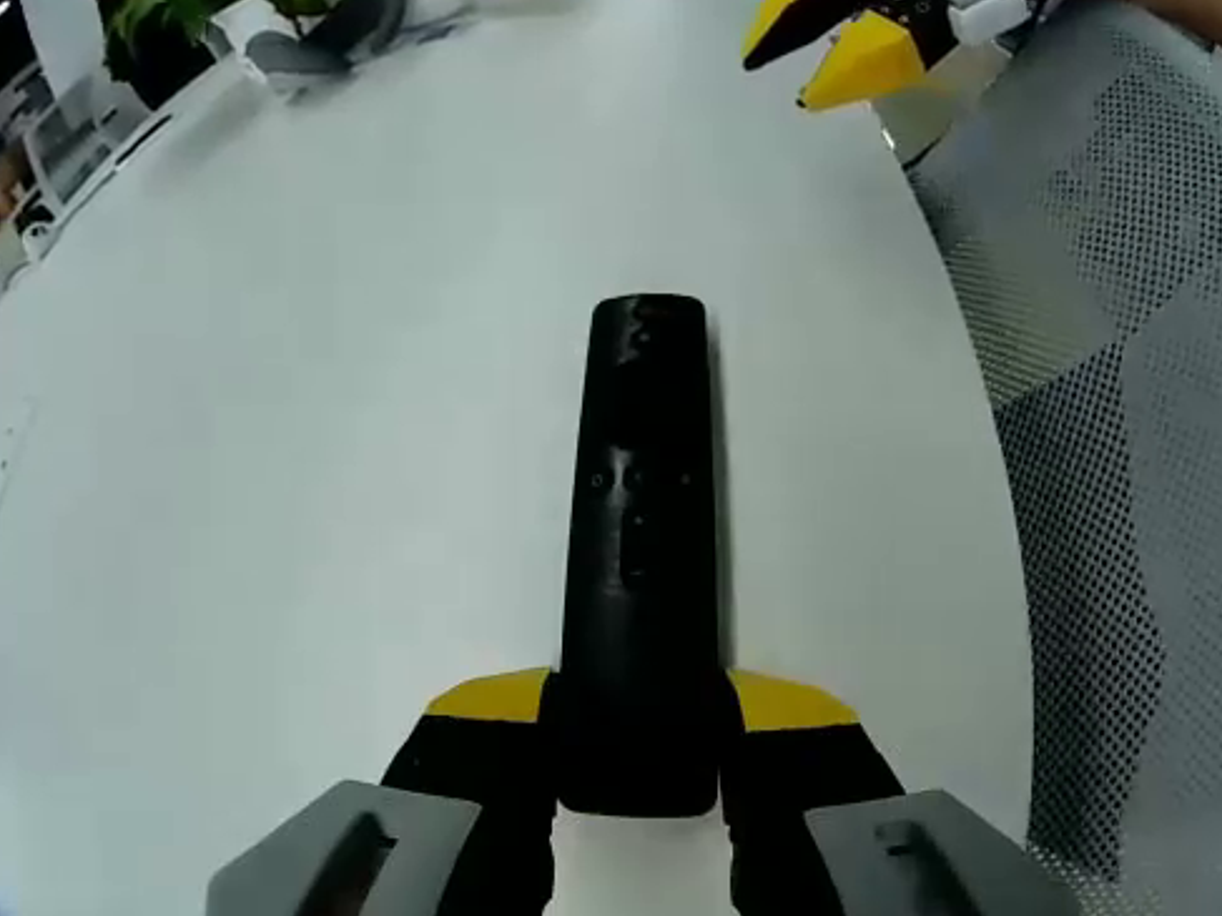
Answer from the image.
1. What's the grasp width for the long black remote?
3.4 centimetres
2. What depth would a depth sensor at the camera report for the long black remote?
10.0 centimetres
